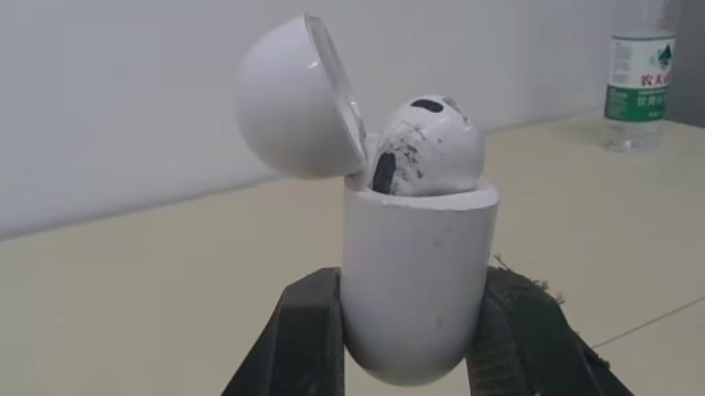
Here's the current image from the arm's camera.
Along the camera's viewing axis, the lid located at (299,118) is 7 cm out.
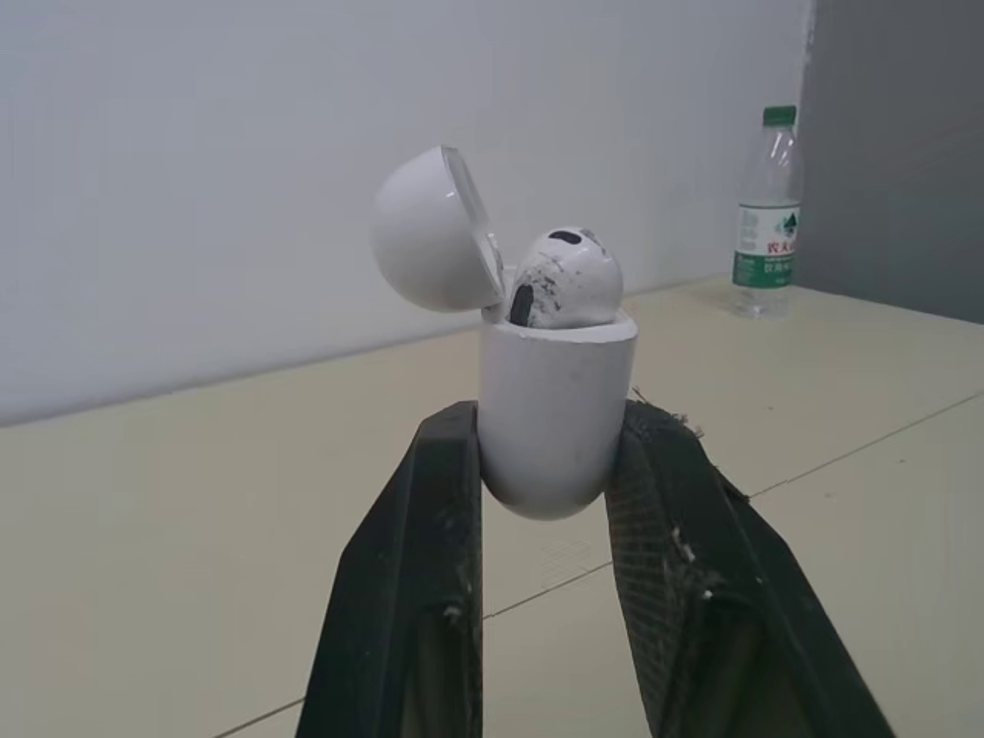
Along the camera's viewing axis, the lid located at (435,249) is 7 cm out.
